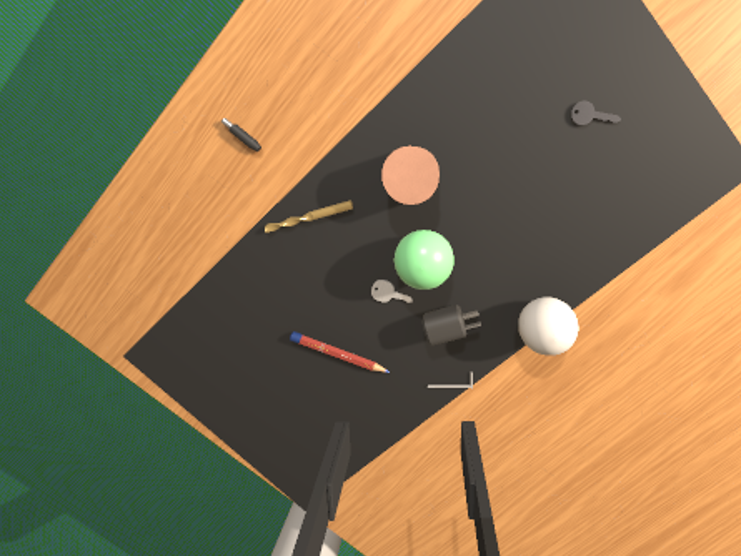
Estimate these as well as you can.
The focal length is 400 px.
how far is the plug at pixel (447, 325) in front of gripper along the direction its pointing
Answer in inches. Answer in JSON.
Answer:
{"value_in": 9.4}
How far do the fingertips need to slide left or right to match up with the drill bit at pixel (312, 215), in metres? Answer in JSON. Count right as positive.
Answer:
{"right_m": -0.103}
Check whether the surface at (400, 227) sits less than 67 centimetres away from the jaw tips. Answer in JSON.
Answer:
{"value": true}
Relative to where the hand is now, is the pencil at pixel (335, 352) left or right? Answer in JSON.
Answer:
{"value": "left"}
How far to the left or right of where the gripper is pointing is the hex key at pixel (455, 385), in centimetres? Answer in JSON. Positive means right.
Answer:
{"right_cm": 4.1}
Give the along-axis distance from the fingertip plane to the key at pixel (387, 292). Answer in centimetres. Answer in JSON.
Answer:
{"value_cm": 26.8}
